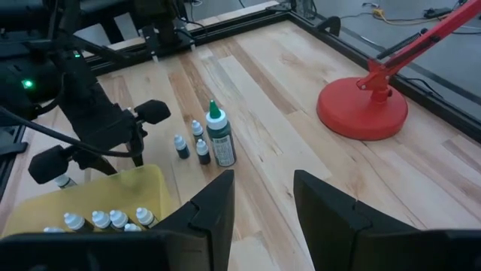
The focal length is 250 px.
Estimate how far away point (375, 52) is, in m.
0.55
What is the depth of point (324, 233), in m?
0.08
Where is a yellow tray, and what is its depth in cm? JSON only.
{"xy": [132, 189], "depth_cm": 33.6}
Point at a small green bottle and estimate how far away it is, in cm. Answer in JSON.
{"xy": [219, 131], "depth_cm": 33.7}
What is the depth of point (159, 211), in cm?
34.8
